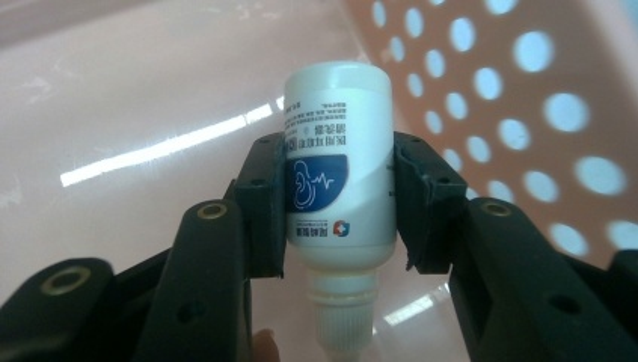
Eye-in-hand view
### is the spot at pixel (58, 225) more distant from the lens than the spot at pixel (499, 151)
Yes

### From where this photo was taken, how far away is the spot at pixel (94, 148)? I need it in inches. Leave out the unit.
5.0

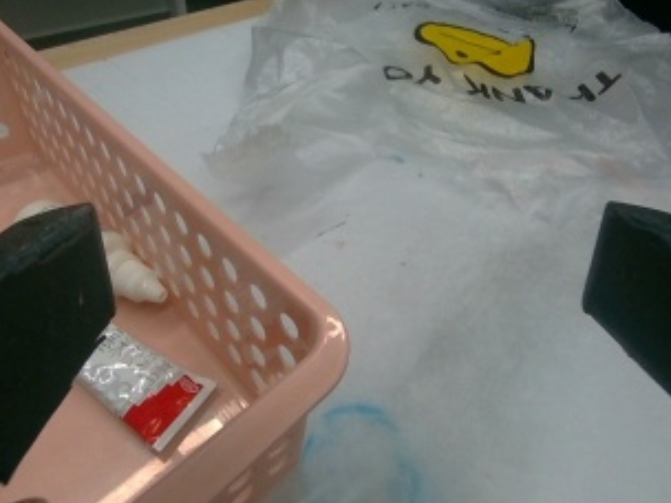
### is the spot at pixel (168, 40) more distant from the lens than the spot at pixel (371, 170)
Yes

### From where this photo was taken, how far away is the spot at pixel (155, 16)? I need it in inches. Leave out the unit.
67.7

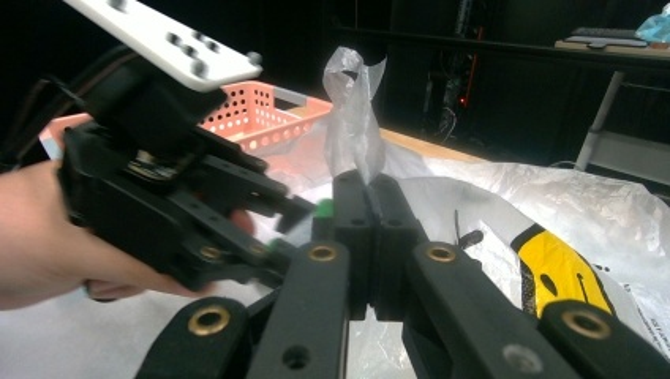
### is the spot at pixel (301, 27) more distant from the lens than the spot at pixel (201, 150)
Yes

### From where this photo was taken, how far away is the spot at pixel (459, 283)? I need it in inches. Leave out the unit.
2.6

